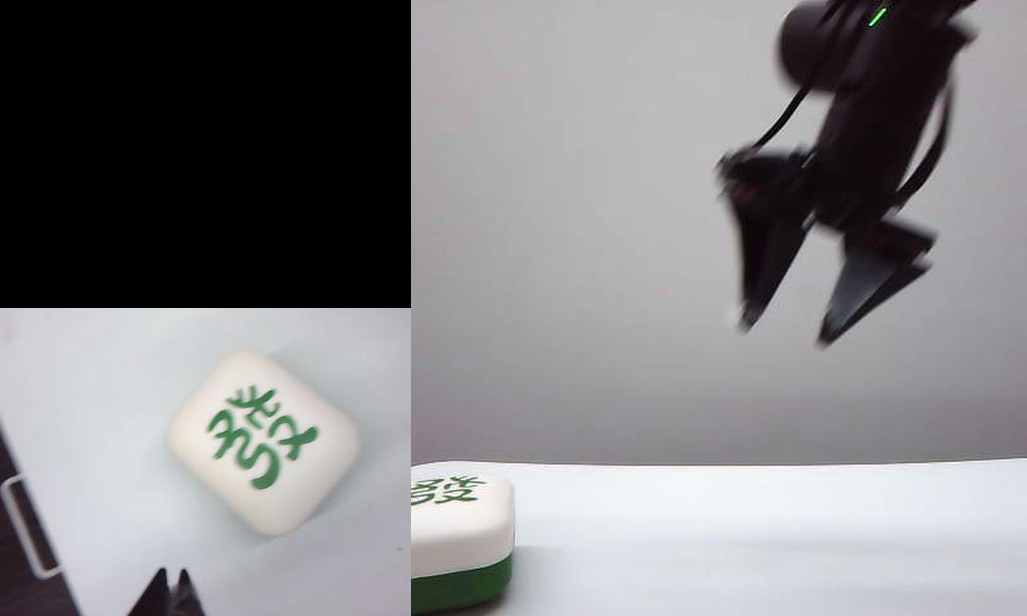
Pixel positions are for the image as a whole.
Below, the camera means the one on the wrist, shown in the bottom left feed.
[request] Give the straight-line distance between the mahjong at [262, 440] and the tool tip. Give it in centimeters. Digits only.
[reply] 15.3
